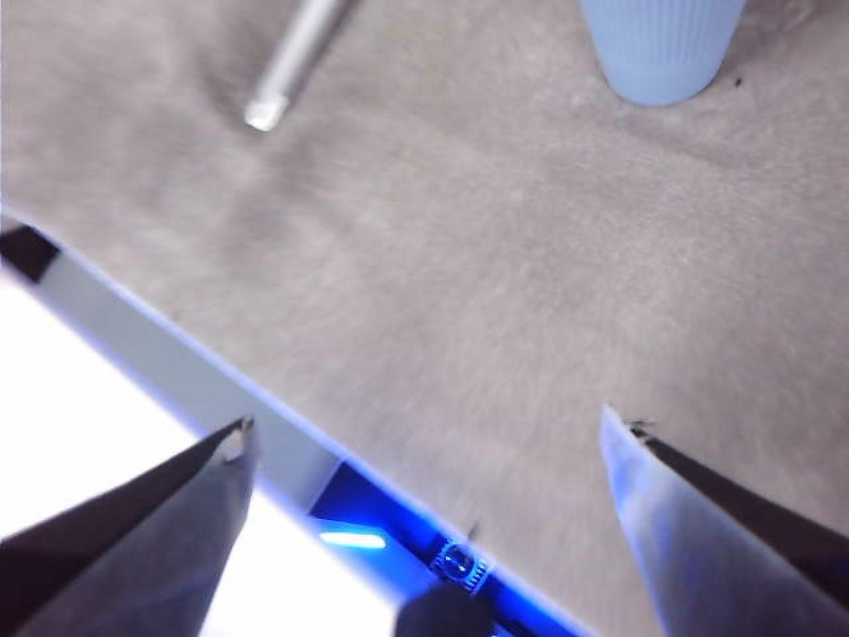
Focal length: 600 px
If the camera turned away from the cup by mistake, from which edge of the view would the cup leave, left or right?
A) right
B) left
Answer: A
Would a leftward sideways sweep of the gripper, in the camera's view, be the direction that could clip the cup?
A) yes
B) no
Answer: B
